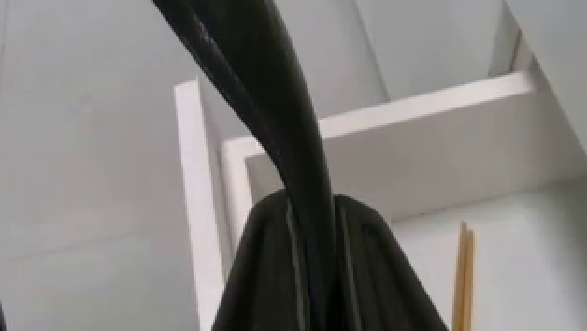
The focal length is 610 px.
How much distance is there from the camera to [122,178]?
110.3 cm

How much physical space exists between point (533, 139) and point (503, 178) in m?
0.046

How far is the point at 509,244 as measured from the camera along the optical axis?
0.482m

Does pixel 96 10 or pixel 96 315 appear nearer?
pixel 96 315

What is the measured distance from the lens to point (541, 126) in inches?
16.87

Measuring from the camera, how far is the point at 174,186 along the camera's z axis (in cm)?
107.1

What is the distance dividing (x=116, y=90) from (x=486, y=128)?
93.9cm

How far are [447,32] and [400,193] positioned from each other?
0.130 metres

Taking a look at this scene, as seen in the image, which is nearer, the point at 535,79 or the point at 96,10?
the point at 535,79

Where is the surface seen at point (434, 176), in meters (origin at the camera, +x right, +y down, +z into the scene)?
(0.105, 0.009, 0.460)

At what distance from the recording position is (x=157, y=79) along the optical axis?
121.1cm

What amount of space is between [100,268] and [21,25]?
0.684 metres

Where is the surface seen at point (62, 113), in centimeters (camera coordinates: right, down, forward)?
(-46.2, -10.4, 122.4)

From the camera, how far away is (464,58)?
462mm

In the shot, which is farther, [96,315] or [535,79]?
[96,315]

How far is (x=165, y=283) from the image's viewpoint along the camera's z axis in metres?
0.971

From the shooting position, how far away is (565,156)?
459mm
